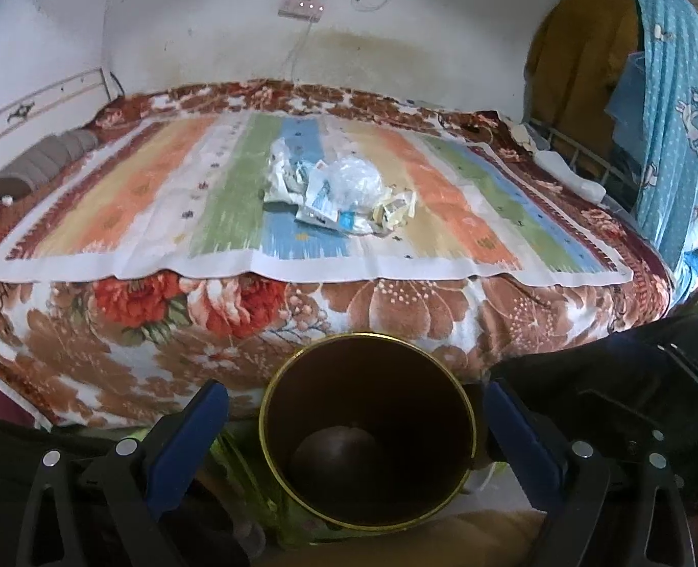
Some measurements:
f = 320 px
By my estimate, the point at column 211, row 154 is 65.3 centimeters from the camera.
Seen from the camera, the point at column 565, row 67 lies at a depth of 91.4 centimeters.
In camera coordinates, the point at column 218, row 463 has a depth of 45.4 centimeters.
The 3D distance between the point at column 461, row 441 and the point at column 273, row 305 comes to 27.7 centimeters.
